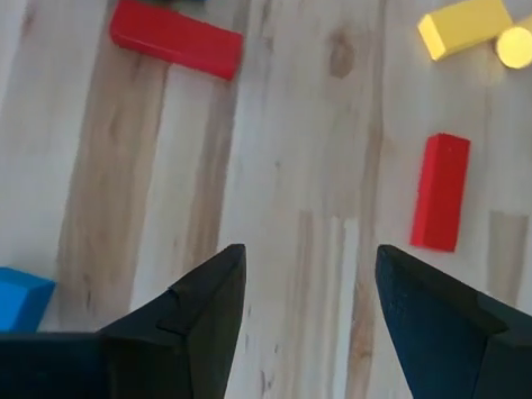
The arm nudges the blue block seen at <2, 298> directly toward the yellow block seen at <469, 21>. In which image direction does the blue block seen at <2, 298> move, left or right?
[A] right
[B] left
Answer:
A
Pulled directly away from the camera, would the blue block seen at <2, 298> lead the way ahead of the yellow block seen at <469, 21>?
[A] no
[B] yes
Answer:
A
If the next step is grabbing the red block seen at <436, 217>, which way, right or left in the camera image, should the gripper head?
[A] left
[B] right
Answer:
B
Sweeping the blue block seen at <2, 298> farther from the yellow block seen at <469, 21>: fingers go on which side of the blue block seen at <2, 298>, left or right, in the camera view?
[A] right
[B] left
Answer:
A
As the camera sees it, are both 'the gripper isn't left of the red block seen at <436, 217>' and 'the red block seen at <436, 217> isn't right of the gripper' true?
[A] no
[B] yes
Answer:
A
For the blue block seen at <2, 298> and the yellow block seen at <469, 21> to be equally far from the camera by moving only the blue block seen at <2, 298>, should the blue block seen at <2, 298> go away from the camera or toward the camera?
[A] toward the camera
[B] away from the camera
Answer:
B
